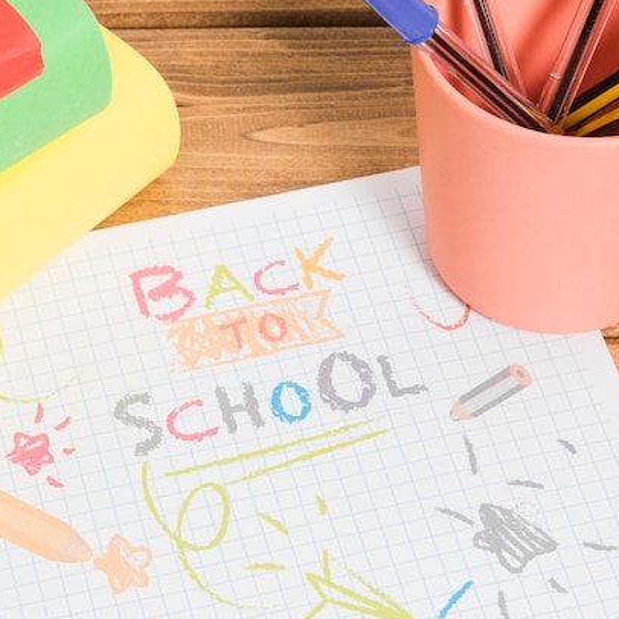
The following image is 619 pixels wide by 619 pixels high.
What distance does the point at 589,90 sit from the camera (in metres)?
0.52

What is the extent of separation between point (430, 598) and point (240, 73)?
25 centimetres

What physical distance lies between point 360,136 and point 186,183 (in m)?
0.08

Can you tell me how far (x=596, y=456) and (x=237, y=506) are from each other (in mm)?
132

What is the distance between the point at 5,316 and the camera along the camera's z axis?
563 mm

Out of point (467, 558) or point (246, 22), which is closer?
point (467, 558)

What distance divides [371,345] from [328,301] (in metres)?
0.03

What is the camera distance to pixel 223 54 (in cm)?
62

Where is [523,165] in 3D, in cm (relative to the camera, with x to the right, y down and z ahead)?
(7, -5, 47)

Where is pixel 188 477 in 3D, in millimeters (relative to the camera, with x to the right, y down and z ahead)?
(-44, 61, 523)

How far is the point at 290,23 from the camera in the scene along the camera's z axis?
2.07ft

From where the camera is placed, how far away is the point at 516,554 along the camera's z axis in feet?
1.66

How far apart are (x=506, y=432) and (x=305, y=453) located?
0.07 metres

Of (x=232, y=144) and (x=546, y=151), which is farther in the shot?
(x=232, y=144)

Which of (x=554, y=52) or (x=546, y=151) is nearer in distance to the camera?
(x=546, y=151)

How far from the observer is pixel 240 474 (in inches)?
20.6

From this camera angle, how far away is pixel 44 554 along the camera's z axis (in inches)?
20.0

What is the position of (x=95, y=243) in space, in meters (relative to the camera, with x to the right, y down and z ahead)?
(-0.09, -0.03, 0.58)

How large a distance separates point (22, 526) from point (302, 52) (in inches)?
9.5

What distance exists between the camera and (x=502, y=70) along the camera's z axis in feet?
1.70

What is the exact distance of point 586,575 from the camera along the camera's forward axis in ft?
1.65
